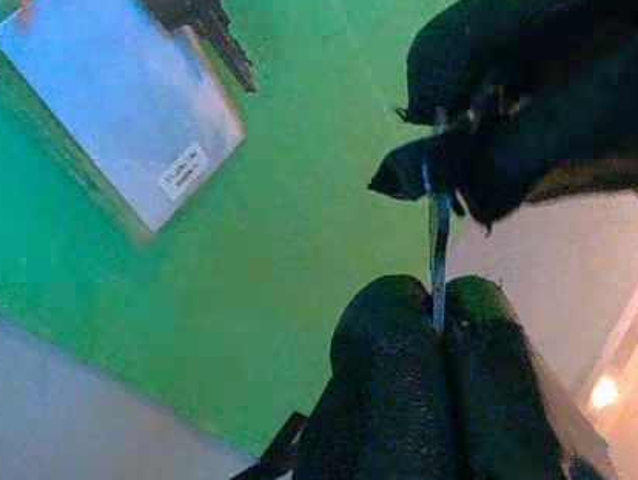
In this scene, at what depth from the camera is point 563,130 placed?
74 millimetres

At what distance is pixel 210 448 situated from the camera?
1.007ft

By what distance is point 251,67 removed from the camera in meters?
0.24

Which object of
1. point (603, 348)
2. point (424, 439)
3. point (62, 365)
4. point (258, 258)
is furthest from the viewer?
point (603, 348)

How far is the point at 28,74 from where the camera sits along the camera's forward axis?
0.606 ft

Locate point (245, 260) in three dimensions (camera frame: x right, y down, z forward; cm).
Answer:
(-3.2, 0.9, 28.0)

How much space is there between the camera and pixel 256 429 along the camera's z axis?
12.88 inches

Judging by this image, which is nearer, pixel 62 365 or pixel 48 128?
pixel 48 128

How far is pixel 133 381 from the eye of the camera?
259 millimetres

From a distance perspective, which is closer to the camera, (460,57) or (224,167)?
(460,57)

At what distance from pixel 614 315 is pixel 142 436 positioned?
71.9 centimetres

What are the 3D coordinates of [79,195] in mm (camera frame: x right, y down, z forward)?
(-78, -14, 214)

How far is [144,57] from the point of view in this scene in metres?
0.21

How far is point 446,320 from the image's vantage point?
0.09 m

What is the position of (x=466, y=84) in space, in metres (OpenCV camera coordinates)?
(0.021, -0.022, 0.087)

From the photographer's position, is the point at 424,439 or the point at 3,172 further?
the point at 3,172

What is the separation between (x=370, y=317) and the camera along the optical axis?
0.279ft

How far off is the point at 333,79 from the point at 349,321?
20.8 centimetres

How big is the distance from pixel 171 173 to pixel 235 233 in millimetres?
48

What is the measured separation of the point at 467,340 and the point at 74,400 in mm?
205

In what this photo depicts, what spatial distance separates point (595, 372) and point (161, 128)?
78.2cm

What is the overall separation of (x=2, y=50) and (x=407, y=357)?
0.16m

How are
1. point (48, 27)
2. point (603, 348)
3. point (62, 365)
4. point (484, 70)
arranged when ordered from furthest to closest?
1. point (603, 348)
2. point (62, 365)
3. point (48, 27)
4. point (484, 70)
